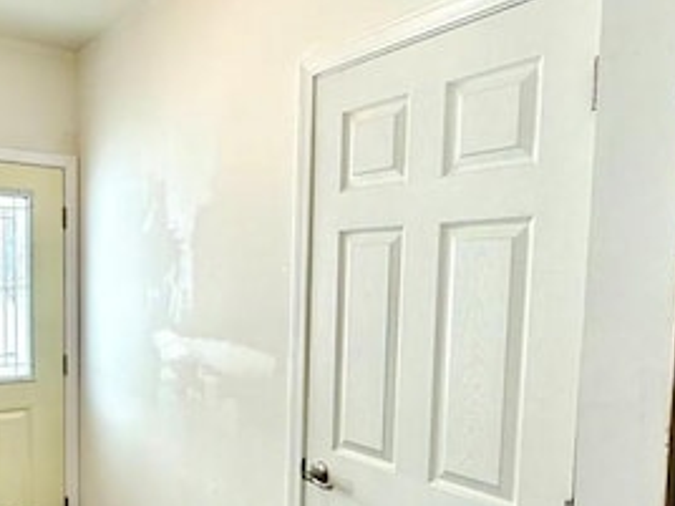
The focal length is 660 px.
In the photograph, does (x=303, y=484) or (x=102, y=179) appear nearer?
(x=303, y=484)

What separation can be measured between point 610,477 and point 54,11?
257 centimetres

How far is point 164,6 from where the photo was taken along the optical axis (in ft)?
8.03

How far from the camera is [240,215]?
205 centimetres

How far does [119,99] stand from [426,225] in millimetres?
1737

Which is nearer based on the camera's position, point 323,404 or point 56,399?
point 323,404

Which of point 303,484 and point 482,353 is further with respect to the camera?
point 303,484

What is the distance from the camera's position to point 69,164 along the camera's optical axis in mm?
3025

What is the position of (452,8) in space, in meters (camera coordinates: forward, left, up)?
(1.48, -0.21, 0.48)

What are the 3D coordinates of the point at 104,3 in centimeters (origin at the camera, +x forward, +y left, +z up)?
(258, 92, 95)

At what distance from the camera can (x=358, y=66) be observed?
5.50 feet

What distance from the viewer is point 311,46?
1813 millimetres

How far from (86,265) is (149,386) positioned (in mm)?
825

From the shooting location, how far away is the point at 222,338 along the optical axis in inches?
82.9

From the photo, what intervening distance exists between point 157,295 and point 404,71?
4.35 feet

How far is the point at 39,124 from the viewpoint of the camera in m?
2.95

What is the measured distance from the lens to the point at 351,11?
1712mm

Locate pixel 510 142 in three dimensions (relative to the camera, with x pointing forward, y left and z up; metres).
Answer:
(1.39, -0.31, 0.20)

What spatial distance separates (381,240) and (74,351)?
2.04 metres

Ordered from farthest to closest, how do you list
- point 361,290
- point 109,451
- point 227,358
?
point 109,451 > point 227,358 > point 361,290

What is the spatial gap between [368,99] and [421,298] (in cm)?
49

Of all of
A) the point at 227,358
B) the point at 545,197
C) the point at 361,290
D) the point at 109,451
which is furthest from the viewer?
the point at 109,451

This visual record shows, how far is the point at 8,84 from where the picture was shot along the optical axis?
2870 mm
